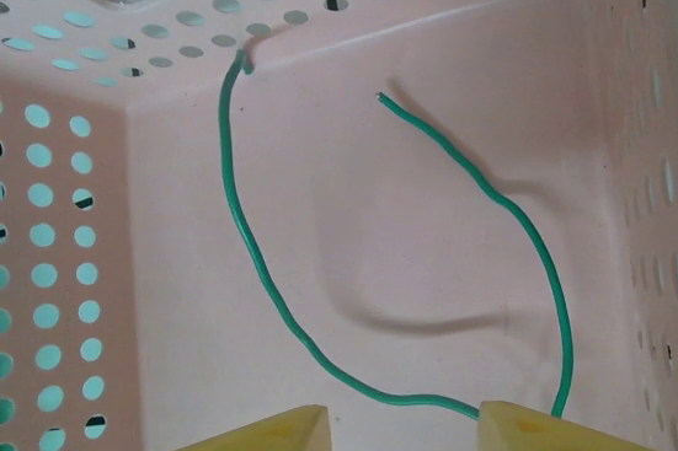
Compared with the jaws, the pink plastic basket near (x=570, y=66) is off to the right.
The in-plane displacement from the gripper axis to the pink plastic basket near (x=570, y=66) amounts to 5 cm to the right and 6 cm up.
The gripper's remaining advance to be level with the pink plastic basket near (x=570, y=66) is 8 cm.
